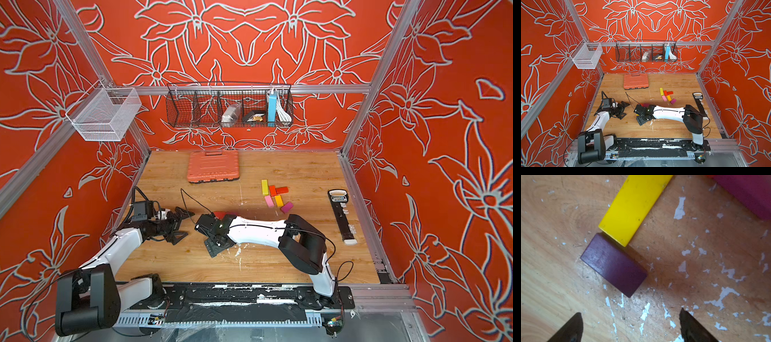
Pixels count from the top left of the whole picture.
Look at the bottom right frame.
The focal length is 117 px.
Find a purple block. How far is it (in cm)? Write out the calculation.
Location: (614, 265)
Edges: (589, 243), (640, 284)
Size in pixels = √((640 - 589)² + (284 - 243)²) = 65 px
Physical size ≈ 5.9 cm
Distance = focal length × physical size / size in pixels = 117 × 5.9 / 65 = 10.6 cm
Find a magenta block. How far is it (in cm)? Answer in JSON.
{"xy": [753, 186], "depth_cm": 9.3}
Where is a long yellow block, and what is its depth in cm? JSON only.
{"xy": [639, 194], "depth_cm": 10.0}
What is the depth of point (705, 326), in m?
0.129
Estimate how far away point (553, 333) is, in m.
0.140
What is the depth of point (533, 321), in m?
0.138
